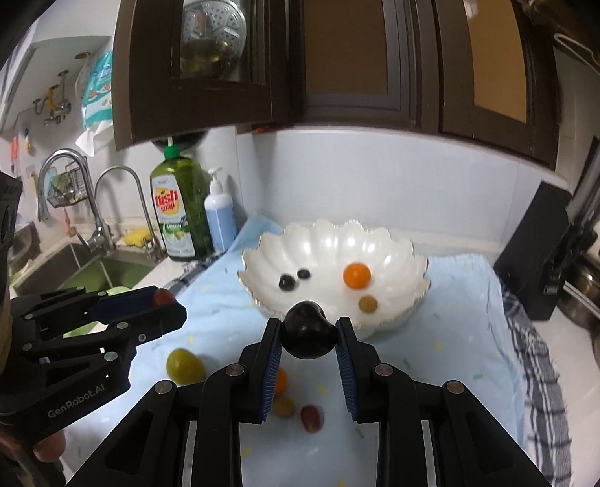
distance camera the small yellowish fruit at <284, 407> Around 20.4 centimetres
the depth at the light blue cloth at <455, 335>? Around 27.8 centimetres
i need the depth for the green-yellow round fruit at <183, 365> Around 22.1 centimetres
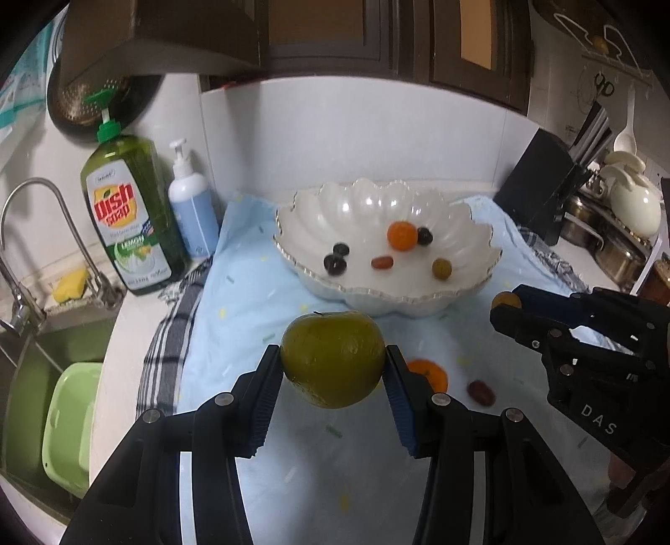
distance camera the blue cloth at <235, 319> Around 27.3 centimetres
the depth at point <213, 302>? Around 29.0 centimetres
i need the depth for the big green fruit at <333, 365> Around 9.5 centimetres
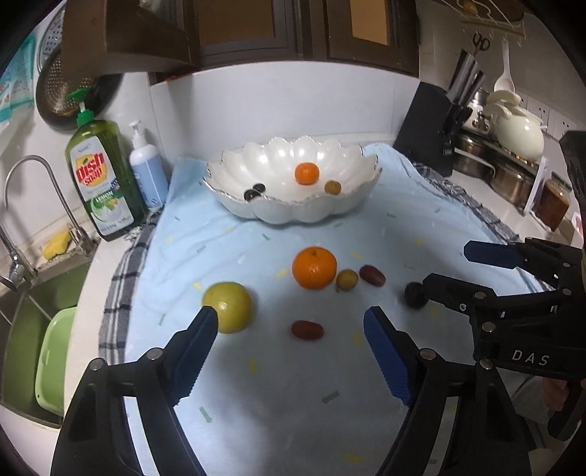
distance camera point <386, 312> Around 20.5 centimetres
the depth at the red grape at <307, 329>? Around 19.0 centimetres
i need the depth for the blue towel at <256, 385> Around 16.1 centimetres
